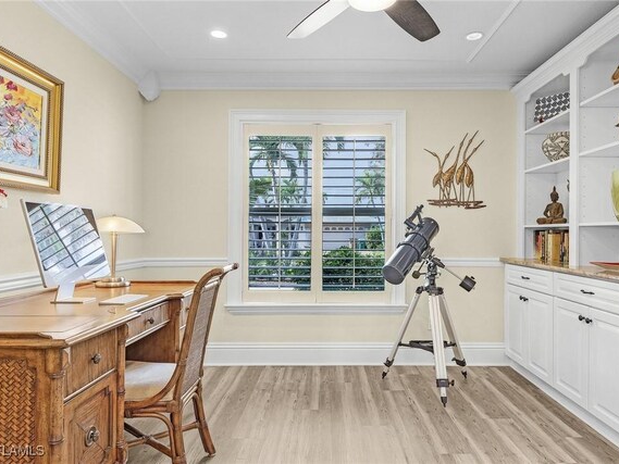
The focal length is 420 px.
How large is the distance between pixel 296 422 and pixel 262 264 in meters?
1.58

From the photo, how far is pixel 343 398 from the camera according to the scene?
3.05 meters

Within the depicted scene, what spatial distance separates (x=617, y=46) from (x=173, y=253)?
381 cm

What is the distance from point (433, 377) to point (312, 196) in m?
1.91

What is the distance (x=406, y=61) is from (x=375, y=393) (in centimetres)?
272

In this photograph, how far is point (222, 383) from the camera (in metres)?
3.40

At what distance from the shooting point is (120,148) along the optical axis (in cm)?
350

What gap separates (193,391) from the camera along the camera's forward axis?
2104 mm

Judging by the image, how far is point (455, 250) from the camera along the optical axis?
385 cm

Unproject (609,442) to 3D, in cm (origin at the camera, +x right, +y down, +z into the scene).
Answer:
(173, 122, 236)

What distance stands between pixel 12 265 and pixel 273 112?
2.42m

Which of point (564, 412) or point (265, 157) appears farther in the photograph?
point (265, 157)

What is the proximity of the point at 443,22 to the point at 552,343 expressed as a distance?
2395 millimetres

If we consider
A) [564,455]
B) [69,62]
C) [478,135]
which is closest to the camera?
[564,455]

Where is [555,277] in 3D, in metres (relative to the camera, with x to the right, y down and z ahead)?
(1.73, 0.32, 2.89)

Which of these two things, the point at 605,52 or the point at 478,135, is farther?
the point at 478,135

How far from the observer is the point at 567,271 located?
8.89ft

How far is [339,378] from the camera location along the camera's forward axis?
347cm

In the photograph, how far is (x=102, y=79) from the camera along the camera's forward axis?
3.21 meters

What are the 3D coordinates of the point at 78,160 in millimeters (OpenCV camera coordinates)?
(-1597, -497, 2915)

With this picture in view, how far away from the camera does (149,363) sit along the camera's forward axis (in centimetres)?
232

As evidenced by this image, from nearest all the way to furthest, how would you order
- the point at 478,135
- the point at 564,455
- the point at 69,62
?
the point at 564,455, the point at 69,62, the point at 478,135

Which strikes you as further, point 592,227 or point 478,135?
point 478,135
